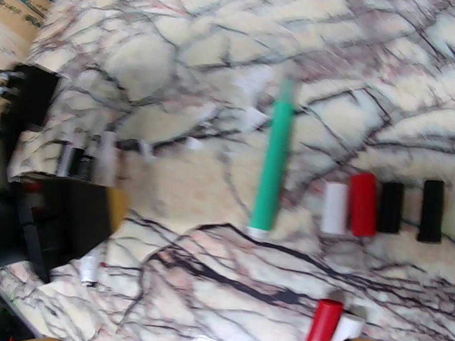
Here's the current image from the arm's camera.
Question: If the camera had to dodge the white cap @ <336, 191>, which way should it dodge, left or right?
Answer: Left

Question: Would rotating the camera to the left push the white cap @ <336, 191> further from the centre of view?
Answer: Yes

